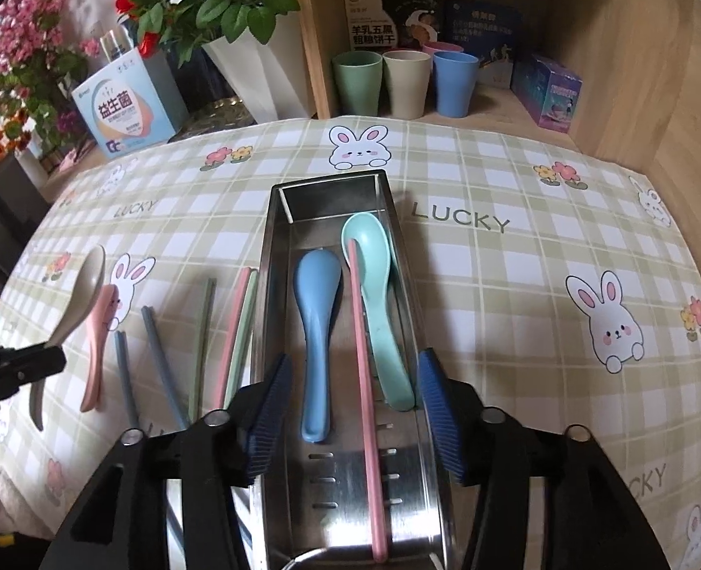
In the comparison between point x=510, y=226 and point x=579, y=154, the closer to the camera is point x=510, y=226.
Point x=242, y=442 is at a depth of 0.066 meters.
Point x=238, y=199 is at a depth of 0.304 meters.
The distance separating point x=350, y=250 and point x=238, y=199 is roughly 0.159 meters.
